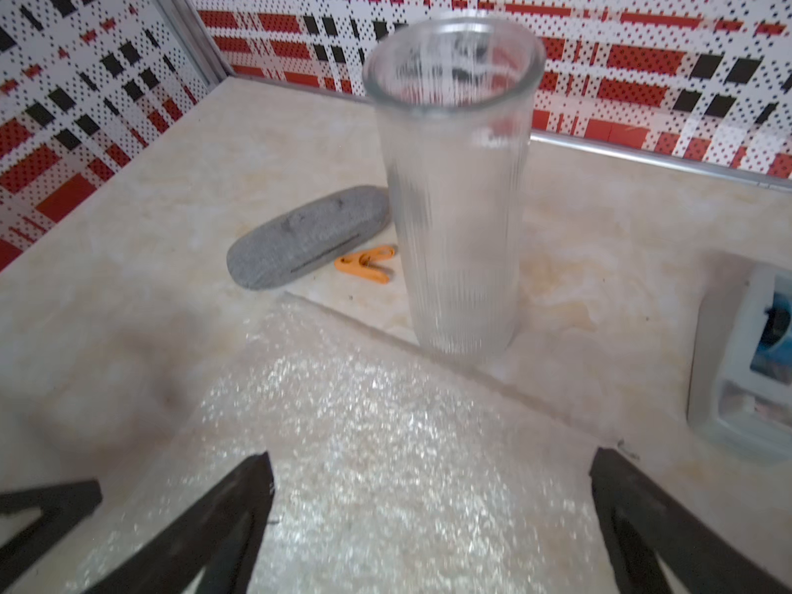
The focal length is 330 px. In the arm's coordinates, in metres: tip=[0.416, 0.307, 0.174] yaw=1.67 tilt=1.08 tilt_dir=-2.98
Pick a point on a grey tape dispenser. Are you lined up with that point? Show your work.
Grey tape dispenser: pixel (721, 359)
Spot straight below the gripper: (450, 517)
Offset right in the image ~ 0.185 m
Offset up in the image ~ 0.083 m
Image right, in the arm's axes = (cos(yaw), sin(yaw)) = (cos(1.67), sin(1.67)) = (-0.099, 0.995)
Image up, in the arm's axes = (-sin(yaw), cos(yaw)) = (-0.995, -0.099)
Move = offset right * image right + offset up * image up = 0.185 * (-0.099, 0.995) + 0.083 * (-0.995, -0.099) = (-0.101, 0.176) m
Target = tip + move = (0.416, 0.307) + (-0.101, 0.176) = (0.315, 0.483) m
Length of the move = sqrt((-0.101)**2 + 0.176**2) = 0.203 m
Lined up (within 0.02 m)? 0.203 >= 0.02, so no
